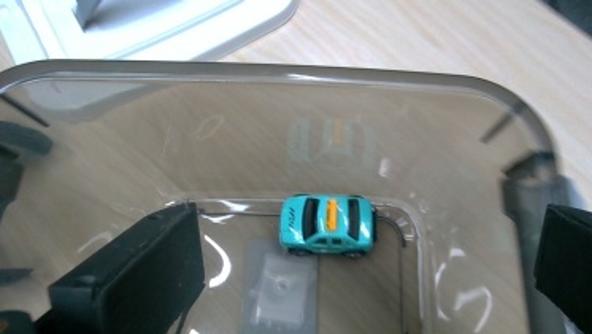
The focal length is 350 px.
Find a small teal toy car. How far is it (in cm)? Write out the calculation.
Position in the image: (327, 221)
Edge pixels: (279, 223), (375, 226)
Apparent size = sqrt((375 - 279)**2 + (226 - 223)**2) = 96 px
Real size ~ 6.3 cm
Distance from the camera = focal length * real size / apparent size = 350 * 6.3 / 96 = 23.0 cm
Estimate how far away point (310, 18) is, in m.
0.315
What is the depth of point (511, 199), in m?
0.156
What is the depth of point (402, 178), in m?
0.225
